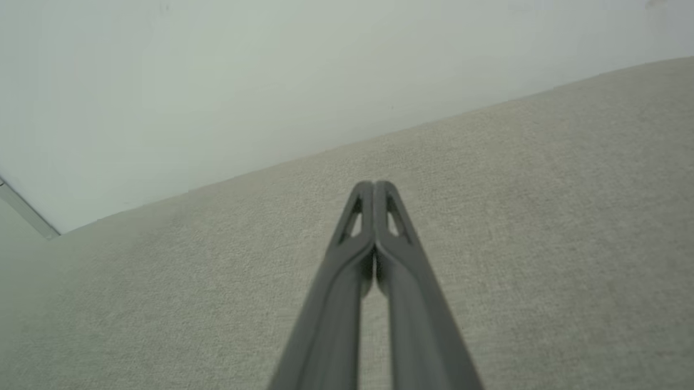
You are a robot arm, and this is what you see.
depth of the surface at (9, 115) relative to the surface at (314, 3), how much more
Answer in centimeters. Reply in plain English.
With the surface at (314, 3) set to zero depth, the surface at (9, 115) sits at 22.3 cm.

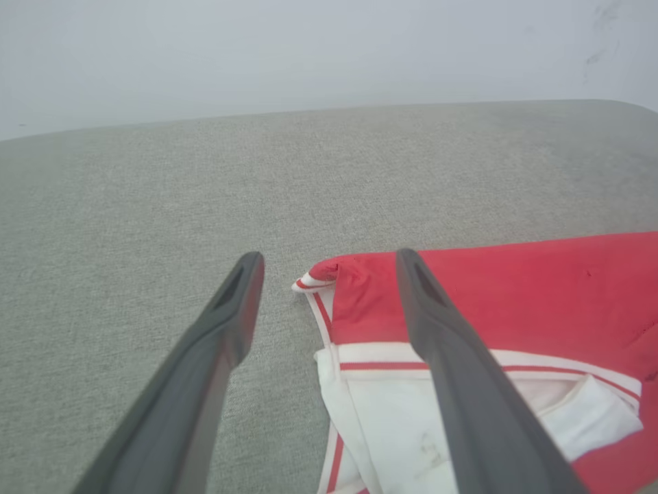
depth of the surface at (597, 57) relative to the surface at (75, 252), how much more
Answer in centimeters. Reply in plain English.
With the surface at (75, 252) set to zero depth, the surface at (597, 57) sits at 42.4 cm.

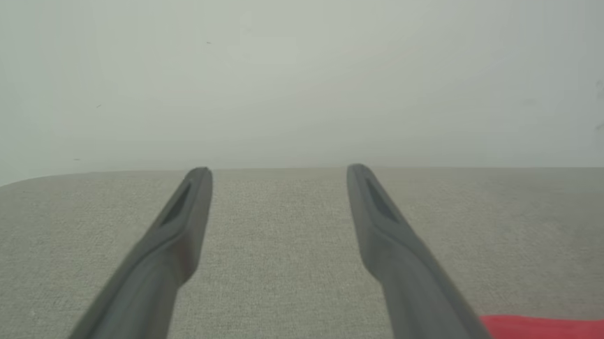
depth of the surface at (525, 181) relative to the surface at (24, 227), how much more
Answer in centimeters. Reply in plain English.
With the surface at (24, 227) set to zero depth, the surface at (525, 181) sits at 14.8 cm.

